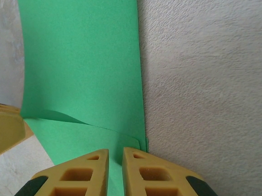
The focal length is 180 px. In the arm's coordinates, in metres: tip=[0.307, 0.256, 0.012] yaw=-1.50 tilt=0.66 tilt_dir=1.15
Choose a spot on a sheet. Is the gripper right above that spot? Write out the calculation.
Sheet: at (81, 52)
Spot straight below the gripper: (119, 154)
Error right in the image ≈ -0.023 m
Error up in the image ≈ 0.054 m
Image right, in the arm's axes = (cos(yaw), sin(yaw)) = (cos(-1.50), sin(-1.50)) = (0.071, -0.997)
Image up, in the arm's axes = (-sin(yaw), cos(yaw)) = (0.997, 0.071)
Move = error right × image right + error up × image up = -0.023 × (0.071, -0.997) + 0.054 × (0.997, 0.071) = (0.052, 0.027) m
Goal = tip + move = (0.307, 0.256) + (0.052, 0.027) = (0.359, 0.283) m
Distance to move = √(0.052² + 0.027²) = 0.059 m
Lined up (within 0.02 m)? 0.059 ≥ 0.02, so no
